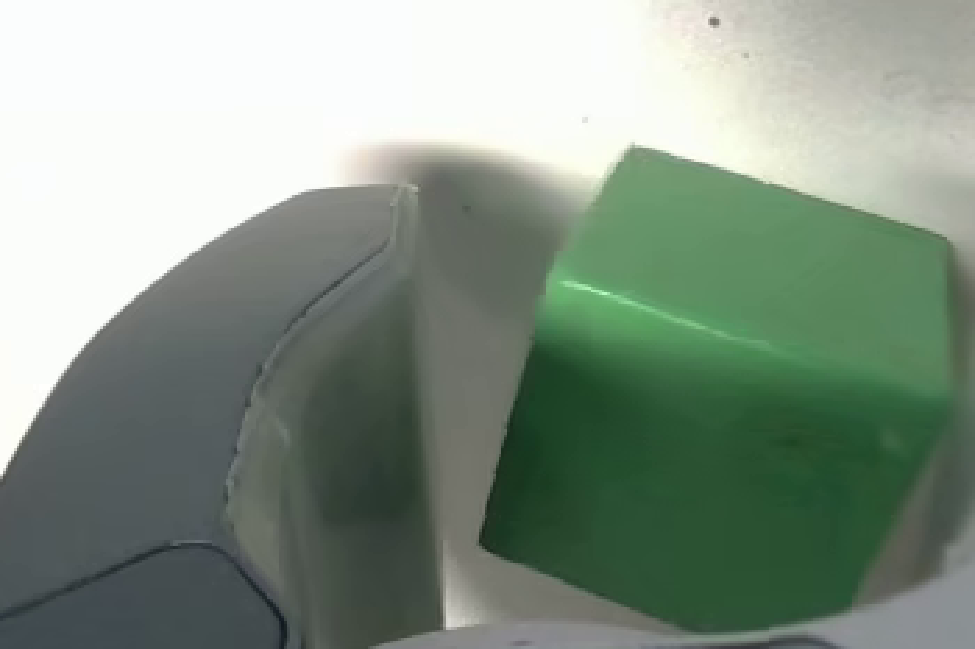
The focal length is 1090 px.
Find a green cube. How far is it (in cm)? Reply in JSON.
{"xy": [720, 391], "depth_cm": 10.9}
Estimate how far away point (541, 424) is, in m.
0.118
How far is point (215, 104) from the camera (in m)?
0.166
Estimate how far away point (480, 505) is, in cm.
18.1
